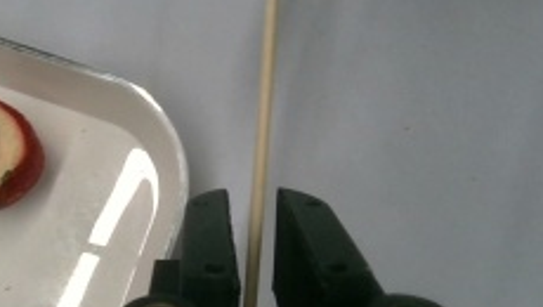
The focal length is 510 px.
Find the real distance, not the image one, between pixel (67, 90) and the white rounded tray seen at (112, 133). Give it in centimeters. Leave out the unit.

1.7

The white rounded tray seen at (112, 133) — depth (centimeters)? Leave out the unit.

14.3

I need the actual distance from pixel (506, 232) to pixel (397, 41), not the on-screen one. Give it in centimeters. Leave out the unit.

6.3

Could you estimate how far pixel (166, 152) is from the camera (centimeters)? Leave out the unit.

13.5

